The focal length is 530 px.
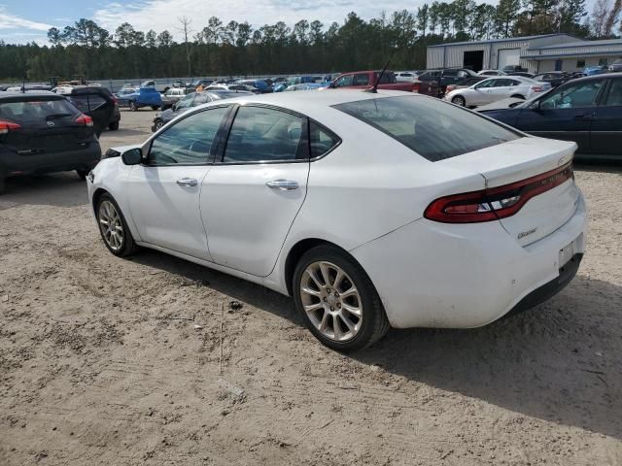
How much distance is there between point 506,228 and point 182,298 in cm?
266

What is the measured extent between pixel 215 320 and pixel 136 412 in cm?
109

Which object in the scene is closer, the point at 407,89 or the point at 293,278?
the point at 293,278

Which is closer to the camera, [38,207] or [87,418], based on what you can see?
[87,418]

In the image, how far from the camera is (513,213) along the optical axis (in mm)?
2744

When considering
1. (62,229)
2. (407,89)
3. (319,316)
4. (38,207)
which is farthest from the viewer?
(407,89)

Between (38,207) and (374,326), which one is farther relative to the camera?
(38,207)

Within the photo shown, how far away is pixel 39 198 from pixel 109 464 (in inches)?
279

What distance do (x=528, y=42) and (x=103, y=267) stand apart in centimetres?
7172

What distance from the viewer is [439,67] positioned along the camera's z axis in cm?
7200

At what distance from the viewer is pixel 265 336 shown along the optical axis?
3643mm

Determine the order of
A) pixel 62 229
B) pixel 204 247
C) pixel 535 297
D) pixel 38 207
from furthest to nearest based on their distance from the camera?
pixel 38 207, pixel 62 229, pixel 204 247, pixel 535 297

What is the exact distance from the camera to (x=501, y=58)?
67375 millimetres

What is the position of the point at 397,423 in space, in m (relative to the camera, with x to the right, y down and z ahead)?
(0.44, 0.97, 2.70)

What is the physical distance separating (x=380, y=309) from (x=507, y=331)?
3.47ft

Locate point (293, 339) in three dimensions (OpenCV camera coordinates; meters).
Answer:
(-0.12, 0.72, 3.59)

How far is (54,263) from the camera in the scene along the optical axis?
5.28 m

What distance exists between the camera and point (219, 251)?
3953 millimetres

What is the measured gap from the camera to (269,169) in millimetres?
3496

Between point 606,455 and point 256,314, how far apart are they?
239cm

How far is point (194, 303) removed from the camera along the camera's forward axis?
4207mm

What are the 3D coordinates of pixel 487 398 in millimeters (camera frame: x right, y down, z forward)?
(952, 894, 2861)

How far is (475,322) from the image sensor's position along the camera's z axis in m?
2.79
